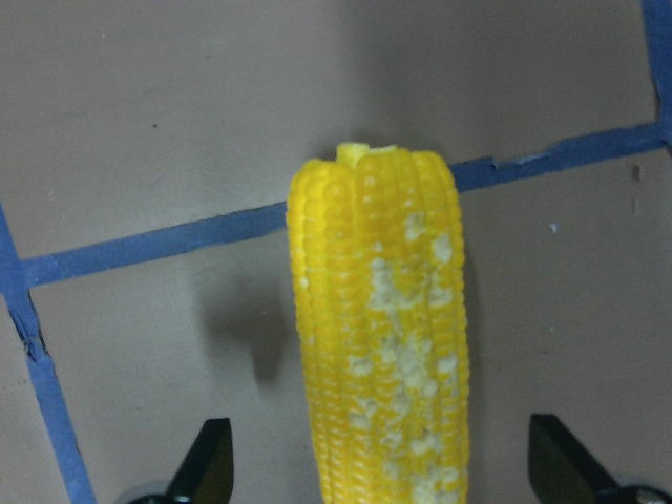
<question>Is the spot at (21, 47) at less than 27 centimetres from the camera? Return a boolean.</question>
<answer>true</answer>
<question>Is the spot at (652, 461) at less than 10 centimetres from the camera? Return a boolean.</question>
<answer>false</answer>
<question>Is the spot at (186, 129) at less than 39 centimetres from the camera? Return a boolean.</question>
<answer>true</answer>
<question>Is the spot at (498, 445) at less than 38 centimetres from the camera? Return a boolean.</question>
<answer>true</answer>
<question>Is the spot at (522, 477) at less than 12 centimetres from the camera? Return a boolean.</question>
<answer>false</answer>
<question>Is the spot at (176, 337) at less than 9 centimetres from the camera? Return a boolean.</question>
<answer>false</answer>
